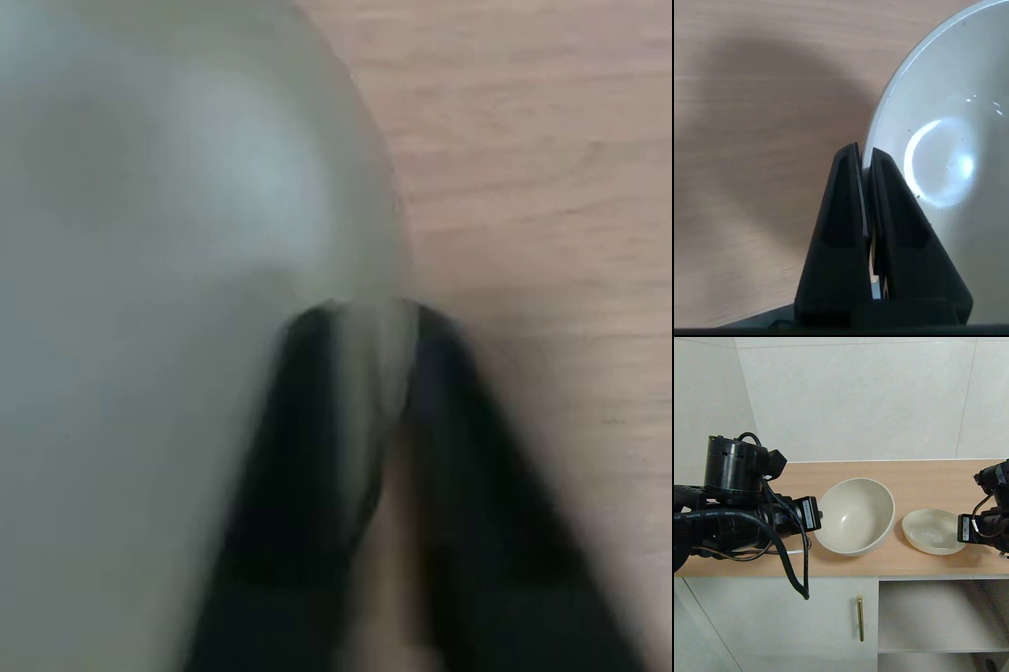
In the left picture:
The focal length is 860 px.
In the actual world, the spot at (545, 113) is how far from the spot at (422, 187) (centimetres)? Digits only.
2.7

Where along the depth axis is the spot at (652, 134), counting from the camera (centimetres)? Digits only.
15.9

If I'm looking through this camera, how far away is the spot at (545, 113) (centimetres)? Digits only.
16.1

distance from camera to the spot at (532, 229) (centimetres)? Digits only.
15.6

